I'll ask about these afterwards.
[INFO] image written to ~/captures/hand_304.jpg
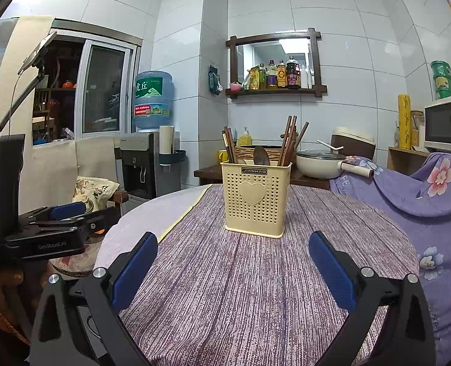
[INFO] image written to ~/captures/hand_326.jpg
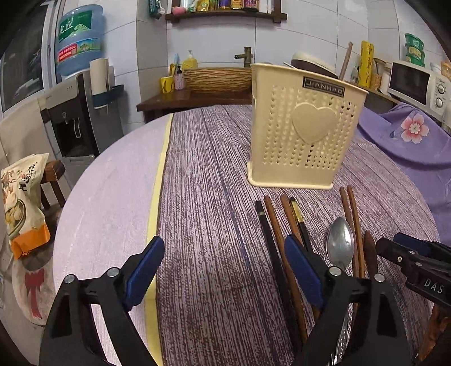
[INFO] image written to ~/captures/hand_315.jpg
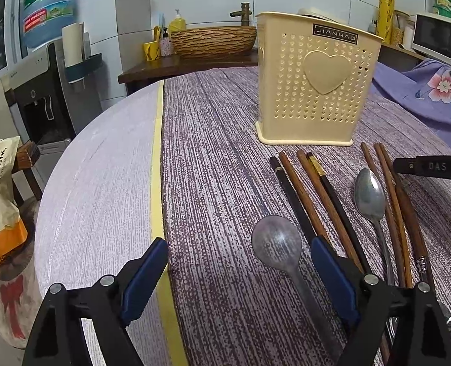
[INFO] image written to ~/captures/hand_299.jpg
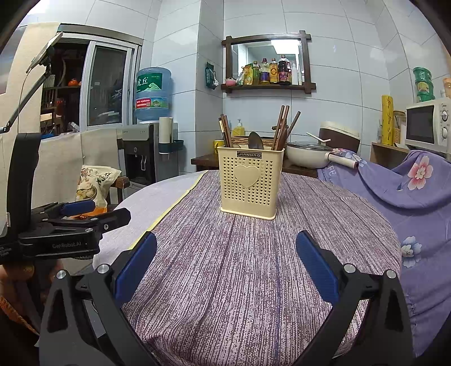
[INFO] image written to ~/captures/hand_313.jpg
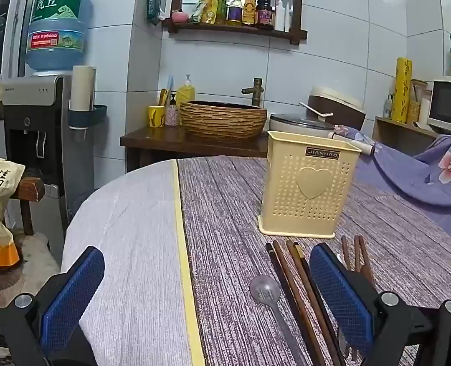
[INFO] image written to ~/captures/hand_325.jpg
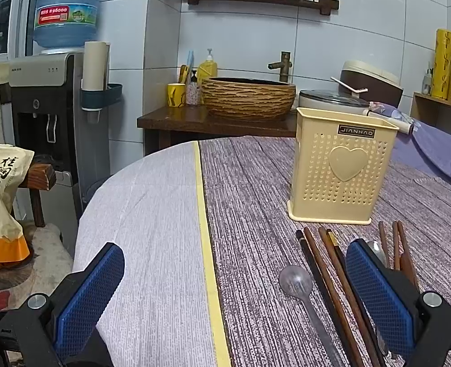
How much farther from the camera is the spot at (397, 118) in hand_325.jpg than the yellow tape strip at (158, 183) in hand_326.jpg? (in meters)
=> 0.592m
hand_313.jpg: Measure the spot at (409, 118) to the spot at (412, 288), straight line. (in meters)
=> 1.197m
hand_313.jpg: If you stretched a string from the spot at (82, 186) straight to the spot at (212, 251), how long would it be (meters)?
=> 0.895m
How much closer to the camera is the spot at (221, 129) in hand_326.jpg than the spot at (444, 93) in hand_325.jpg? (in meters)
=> 0.597m
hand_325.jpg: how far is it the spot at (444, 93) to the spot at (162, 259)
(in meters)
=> 1.432m
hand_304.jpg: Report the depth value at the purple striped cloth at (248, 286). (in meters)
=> 0.247m
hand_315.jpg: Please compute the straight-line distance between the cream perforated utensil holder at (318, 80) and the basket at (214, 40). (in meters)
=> 0.649m
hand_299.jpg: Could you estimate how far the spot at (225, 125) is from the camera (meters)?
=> 0.419m
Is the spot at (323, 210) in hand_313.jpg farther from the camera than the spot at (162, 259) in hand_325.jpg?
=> Yes
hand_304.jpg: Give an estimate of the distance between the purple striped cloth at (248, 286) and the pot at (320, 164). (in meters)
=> 0.771m
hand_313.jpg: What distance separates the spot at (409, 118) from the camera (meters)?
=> 1.094m
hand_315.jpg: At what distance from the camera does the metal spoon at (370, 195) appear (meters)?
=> 0.154m
